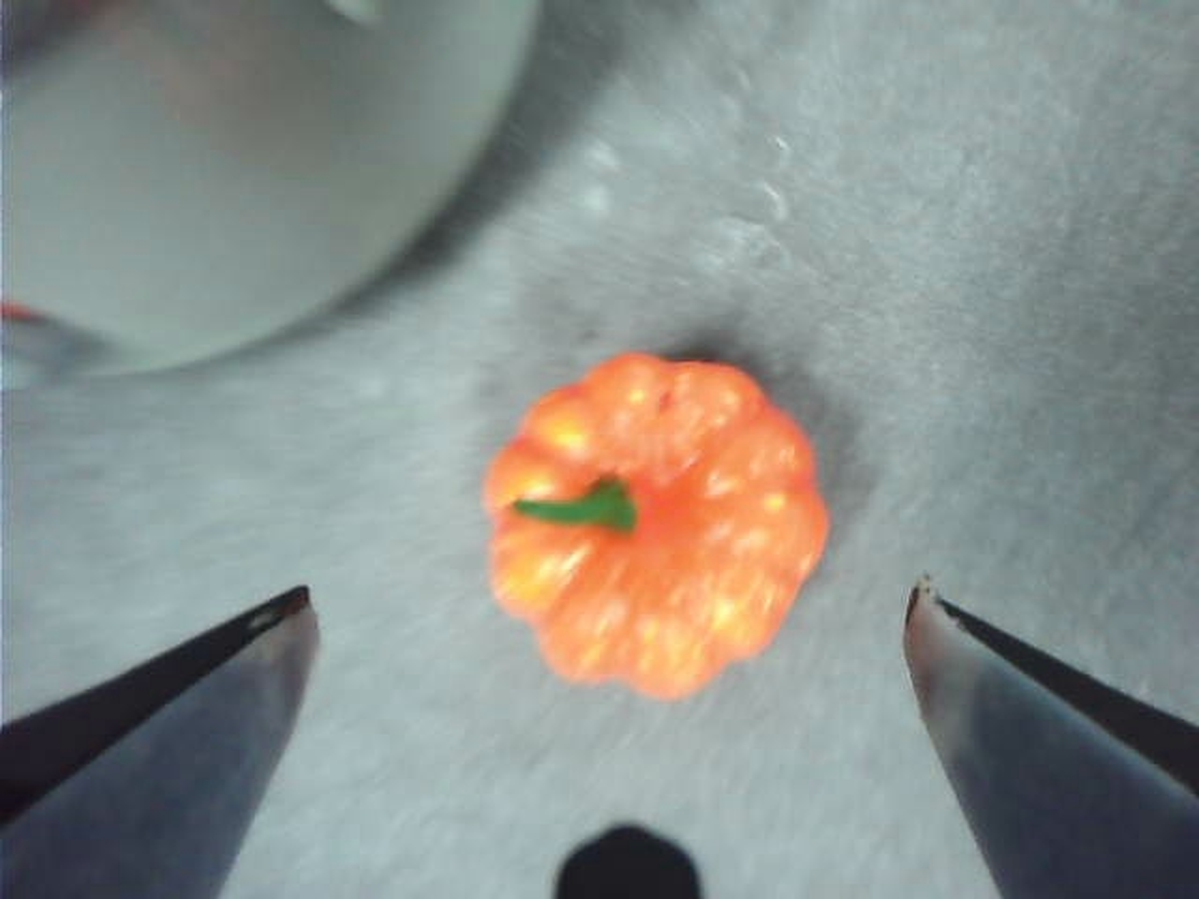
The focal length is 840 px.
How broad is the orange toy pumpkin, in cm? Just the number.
8
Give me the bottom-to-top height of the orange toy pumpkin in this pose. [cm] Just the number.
7
